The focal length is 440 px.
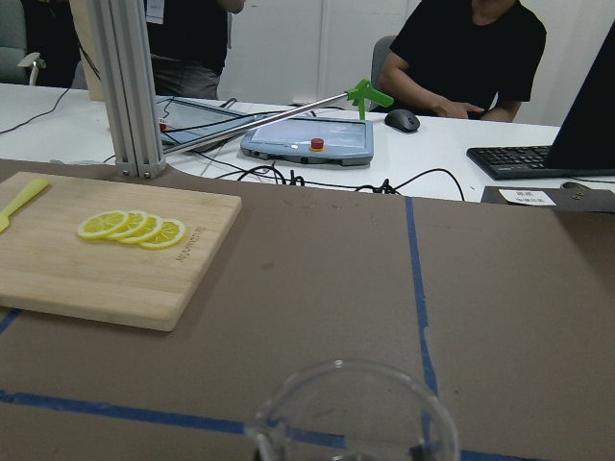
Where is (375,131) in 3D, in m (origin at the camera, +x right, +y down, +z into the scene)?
(0.174, -0.256, 1.161)

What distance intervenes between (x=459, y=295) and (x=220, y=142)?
0.728 meters

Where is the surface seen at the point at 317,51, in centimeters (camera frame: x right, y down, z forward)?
(4.8, -95.3, 238.1)

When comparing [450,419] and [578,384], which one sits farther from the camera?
[578,384]

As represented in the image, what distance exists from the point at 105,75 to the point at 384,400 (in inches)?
20.62

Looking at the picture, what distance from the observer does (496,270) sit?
0.520 metres

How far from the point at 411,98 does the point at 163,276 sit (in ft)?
4.215

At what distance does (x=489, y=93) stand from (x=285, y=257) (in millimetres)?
1294

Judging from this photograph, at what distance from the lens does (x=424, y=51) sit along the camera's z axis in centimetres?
151.8

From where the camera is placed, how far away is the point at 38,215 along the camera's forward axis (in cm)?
54.2

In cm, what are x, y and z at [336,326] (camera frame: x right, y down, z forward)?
(2.8, 9.5, 43.5)

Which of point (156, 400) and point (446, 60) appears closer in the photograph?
point (156, 400)

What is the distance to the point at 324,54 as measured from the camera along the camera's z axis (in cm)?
238.2

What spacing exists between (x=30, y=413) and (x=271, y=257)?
271mm

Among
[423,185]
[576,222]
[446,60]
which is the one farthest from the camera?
[446,60]

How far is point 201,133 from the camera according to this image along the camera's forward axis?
1.015m

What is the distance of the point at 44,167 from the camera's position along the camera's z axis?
0.672 meters

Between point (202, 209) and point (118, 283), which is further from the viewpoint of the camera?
point (202, 209)

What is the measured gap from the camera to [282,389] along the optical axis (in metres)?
0.365

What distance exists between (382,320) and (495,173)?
64.4cm

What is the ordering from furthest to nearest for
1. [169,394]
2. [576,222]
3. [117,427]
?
[576,222] > [169,394] > [117,427]

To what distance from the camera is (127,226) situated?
51.3 centimetres

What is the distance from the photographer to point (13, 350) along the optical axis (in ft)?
1.285
